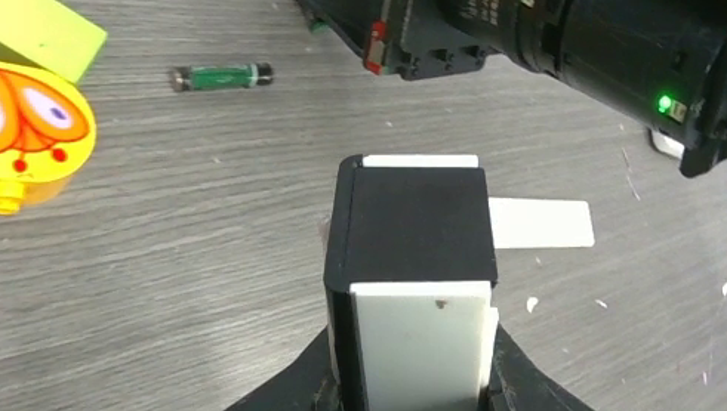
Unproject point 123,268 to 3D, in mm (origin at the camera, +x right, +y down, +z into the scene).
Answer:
(-90, 24, 250)

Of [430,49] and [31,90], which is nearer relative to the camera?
[31,90]

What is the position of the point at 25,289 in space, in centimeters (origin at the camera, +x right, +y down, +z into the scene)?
(-11.6, 3.0, 23.1)

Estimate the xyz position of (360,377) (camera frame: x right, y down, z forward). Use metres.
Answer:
(0.000, 0.026, 0.095)

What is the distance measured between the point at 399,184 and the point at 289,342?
195 mm

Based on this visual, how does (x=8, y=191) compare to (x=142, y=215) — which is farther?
(x=142, y=215)

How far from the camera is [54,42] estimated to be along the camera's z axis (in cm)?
23.3

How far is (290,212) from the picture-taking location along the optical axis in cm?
29.4

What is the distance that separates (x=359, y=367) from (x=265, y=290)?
190mm

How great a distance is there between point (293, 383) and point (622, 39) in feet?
0.469

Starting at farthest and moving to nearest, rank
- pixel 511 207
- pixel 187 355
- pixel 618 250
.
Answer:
pixel 618 250 → pixel 511 207 → pixel 187 355

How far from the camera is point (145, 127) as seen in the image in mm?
269

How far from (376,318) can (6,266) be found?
0.190 meters

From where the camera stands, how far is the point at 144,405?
0.241m

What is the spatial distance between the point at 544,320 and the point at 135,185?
232mm

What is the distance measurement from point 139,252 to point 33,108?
0.212 ft

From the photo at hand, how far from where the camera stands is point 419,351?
3.53 inches

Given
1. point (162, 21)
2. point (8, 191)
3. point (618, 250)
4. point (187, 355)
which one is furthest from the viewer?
point (618, 250)

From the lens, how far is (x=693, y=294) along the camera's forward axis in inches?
17.94

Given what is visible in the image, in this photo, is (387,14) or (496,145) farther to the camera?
(496,145)

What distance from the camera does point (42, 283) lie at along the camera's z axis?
0.769 ft

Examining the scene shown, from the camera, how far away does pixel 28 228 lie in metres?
0.237

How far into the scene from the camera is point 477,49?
27.0 cm
